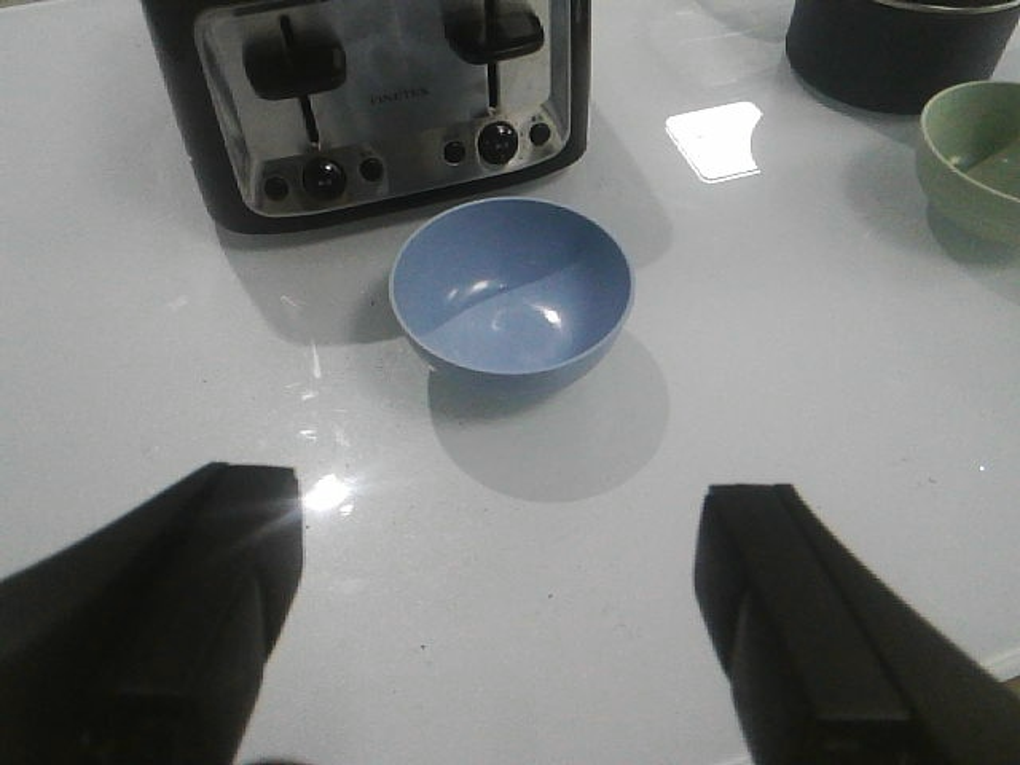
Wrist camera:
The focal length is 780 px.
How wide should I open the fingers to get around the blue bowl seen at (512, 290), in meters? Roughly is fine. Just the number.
0.13
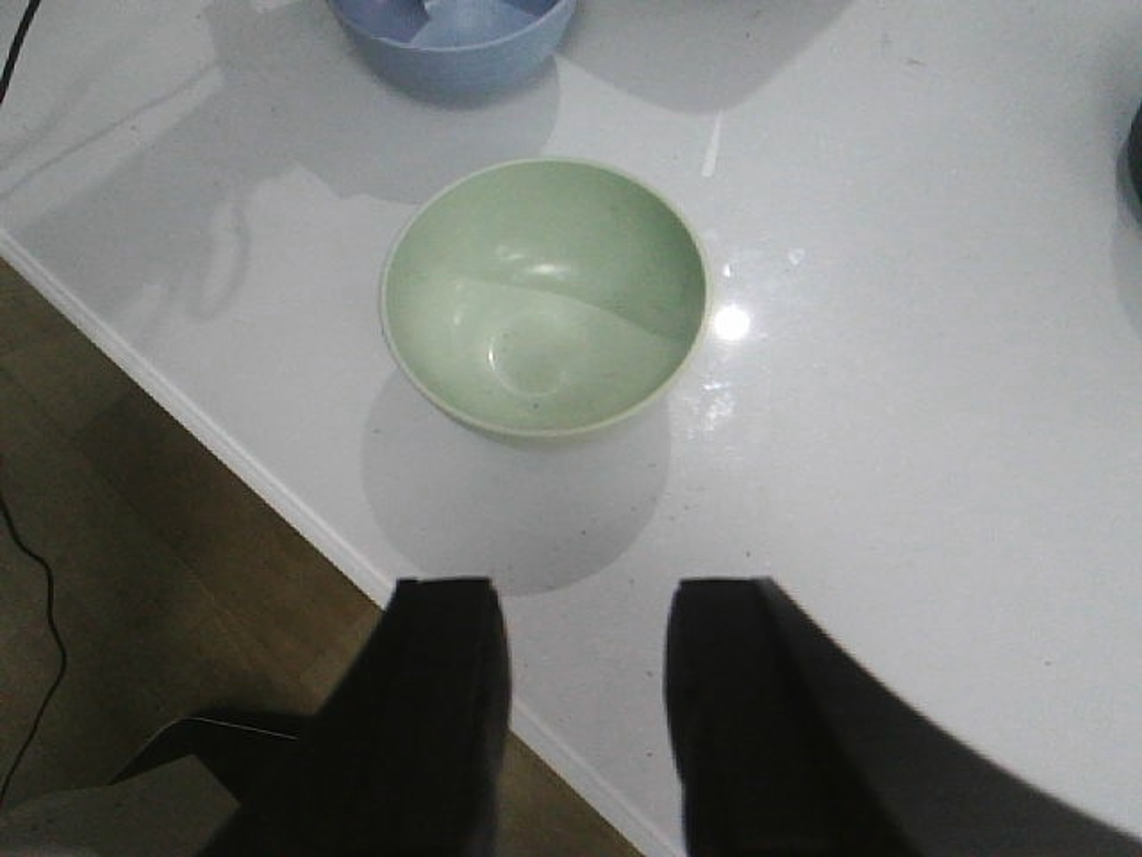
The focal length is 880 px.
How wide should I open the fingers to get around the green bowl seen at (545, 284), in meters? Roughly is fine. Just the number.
0.13
